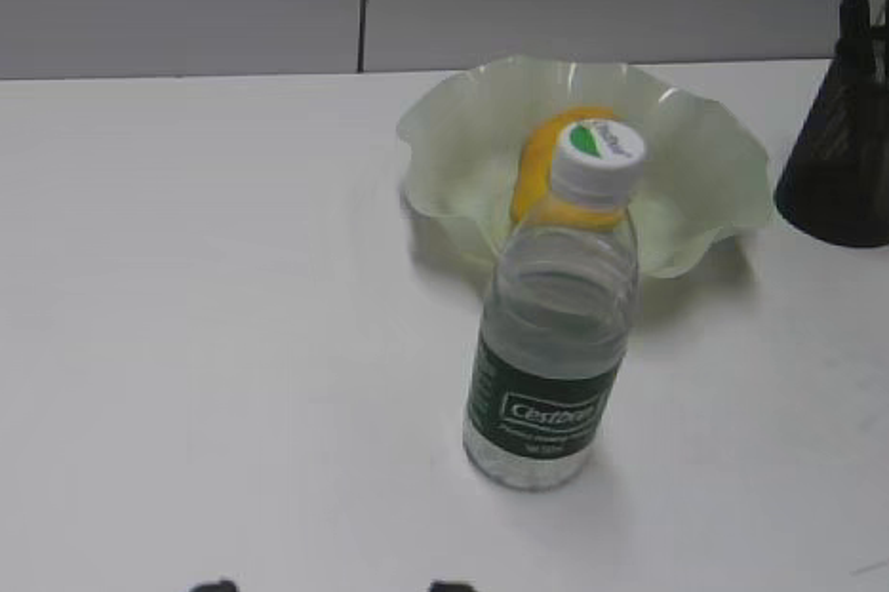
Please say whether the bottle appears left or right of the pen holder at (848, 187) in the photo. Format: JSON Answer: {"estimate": "left"}
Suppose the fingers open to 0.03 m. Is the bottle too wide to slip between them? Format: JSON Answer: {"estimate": true}
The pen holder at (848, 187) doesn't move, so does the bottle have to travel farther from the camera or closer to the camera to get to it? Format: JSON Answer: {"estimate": "farther"}
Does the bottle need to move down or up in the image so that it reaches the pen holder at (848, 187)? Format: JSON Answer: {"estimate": "up"}
